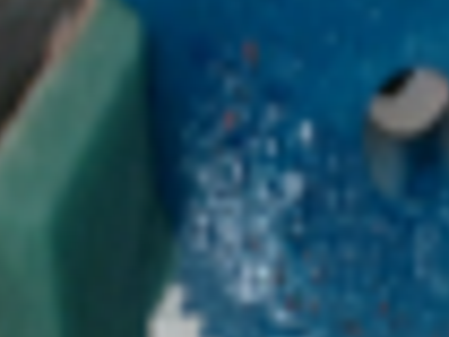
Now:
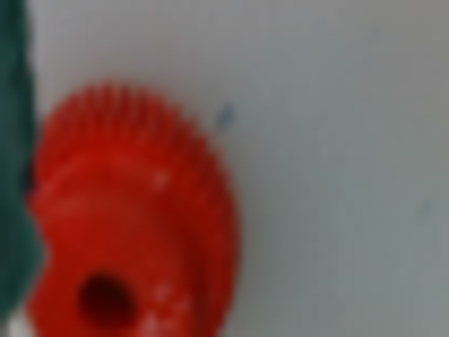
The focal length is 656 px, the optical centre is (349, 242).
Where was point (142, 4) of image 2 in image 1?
out of view
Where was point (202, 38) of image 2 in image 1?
out of view
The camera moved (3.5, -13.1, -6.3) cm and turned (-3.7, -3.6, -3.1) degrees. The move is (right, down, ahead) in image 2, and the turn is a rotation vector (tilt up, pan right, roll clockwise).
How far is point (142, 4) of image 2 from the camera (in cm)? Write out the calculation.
Same point in image 1: out of view, so can't triangulate
Depth ~ 26.0 cm
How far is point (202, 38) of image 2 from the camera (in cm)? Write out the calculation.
Same point in image 1: out of view, so can't triangulate
Depth ~ 26.6 cm
